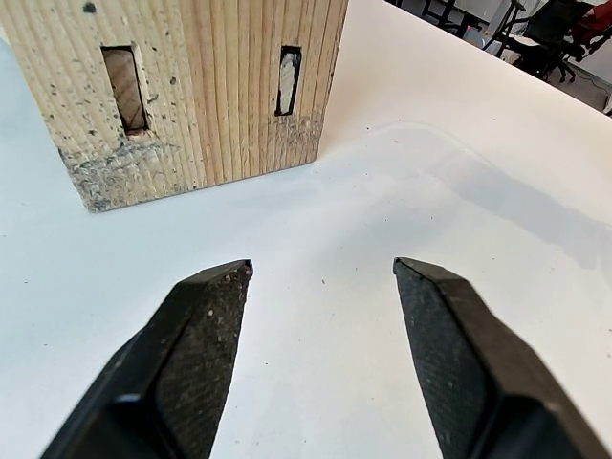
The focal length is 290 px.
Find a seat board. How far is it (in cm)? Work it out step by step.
Location: (200, 86)
Opposite edges: (38, 105), (326, 105)
Span in pixels = 326 − 38 = 288 px
Physical span ≈ 17.3 cm
Distance = focal length × physical span / span in pixels = 290 × 17.3 / 288 = 17.4 cm
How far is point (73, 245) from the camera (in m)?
0.17
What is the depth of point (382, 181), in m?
0.27
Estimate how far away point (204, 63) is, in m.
0.16
